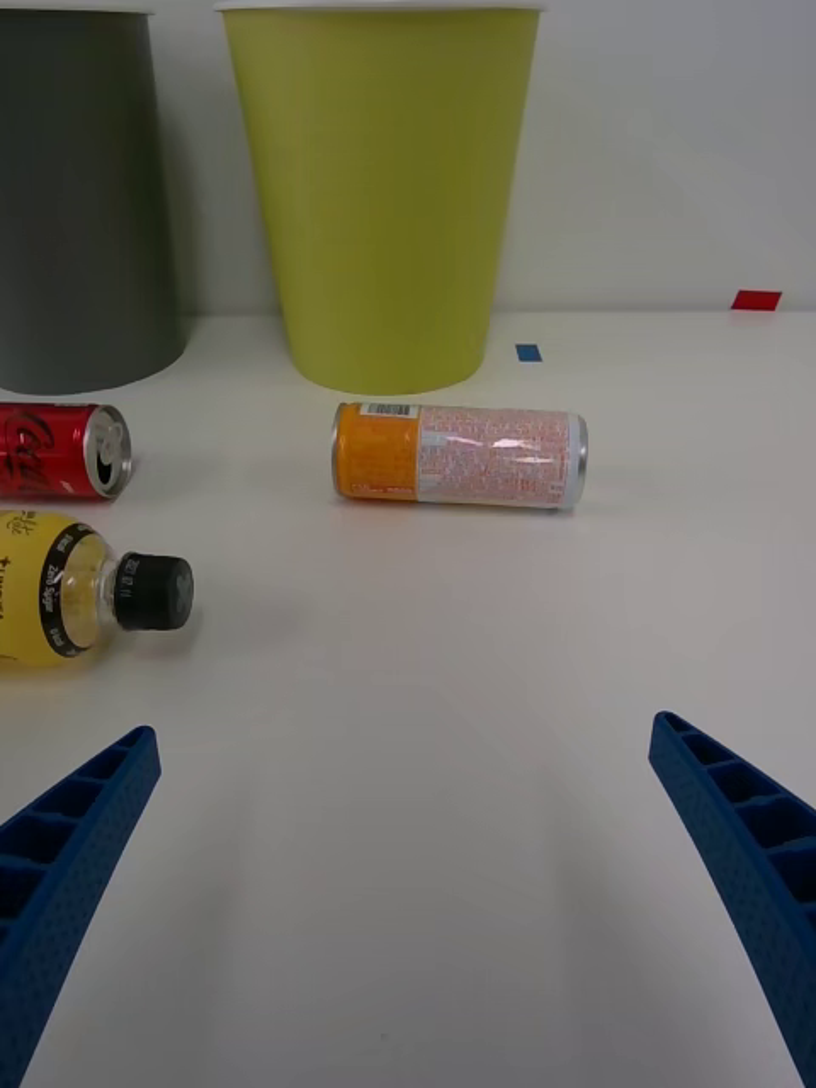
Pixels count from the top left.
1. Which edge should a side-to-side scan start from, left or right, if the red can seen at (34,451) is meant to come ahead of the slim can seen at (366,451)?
left
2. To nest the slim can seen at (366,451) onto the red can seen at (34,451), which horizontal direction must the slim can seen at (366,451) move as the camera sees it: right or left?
left
